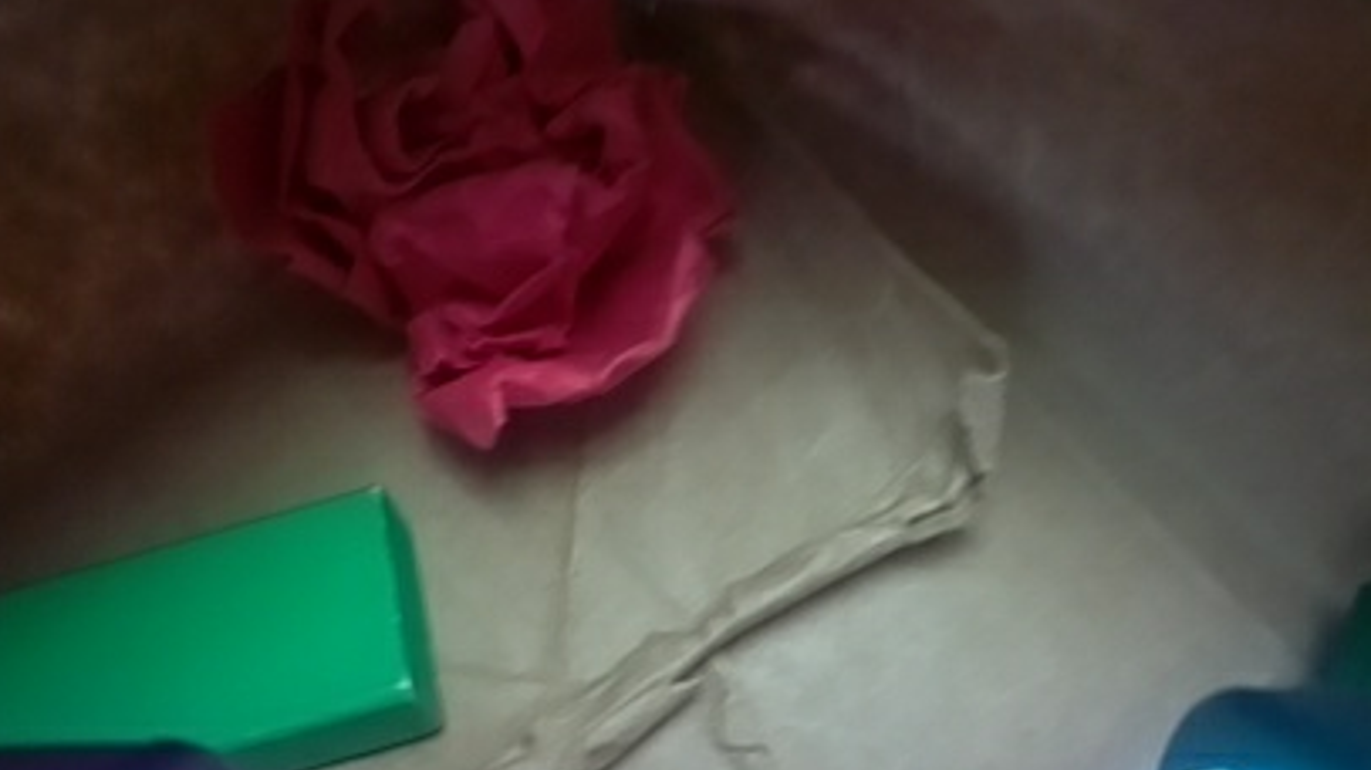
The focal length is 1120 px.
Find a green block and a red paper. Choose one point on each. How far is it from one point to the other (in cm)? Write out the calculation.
Green block: at (261, 639), depth: about 13.1 cm
Red paper: at (501, 190), depth: about 11.9 cm
Offset in the image plane: about 5.9 cm
Depth offset = 13.1 - 11.9 = 1.2 cm
Distance = sqrt(offset in the image plane^2 + depth offset^2) = sqrt(5.9^2 + 1.2^2) = 6.0 cm
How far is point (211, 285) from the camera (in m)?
0.161
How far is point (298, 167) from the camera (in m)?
0.131
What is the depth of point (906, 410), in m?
0.145
